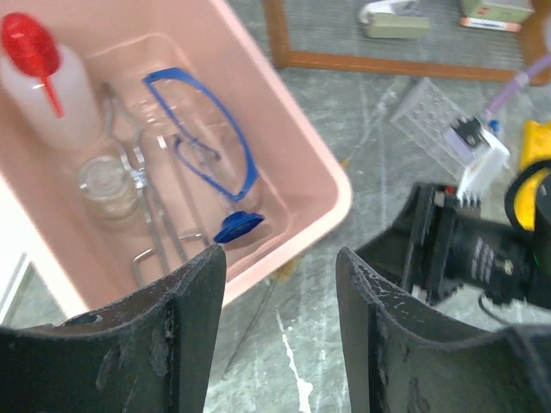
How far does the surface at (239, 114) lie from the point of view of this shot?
37.3 centimeters.
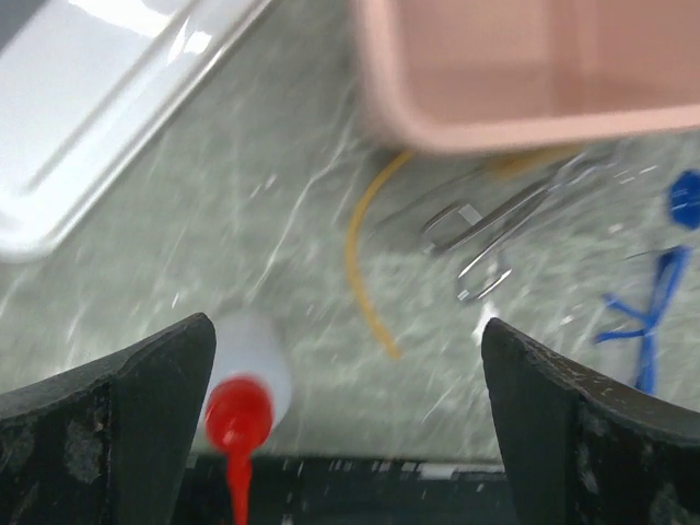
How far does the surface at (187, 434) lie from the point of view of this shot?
12.7 centimeters.
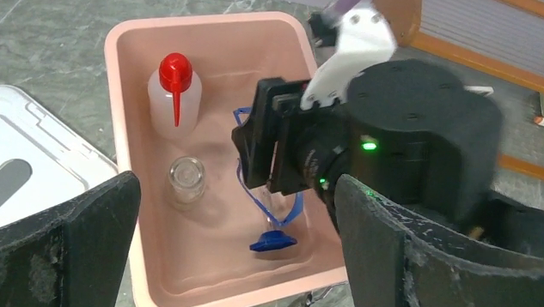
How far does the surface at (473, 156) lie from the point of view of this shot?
16.0 centimeters.
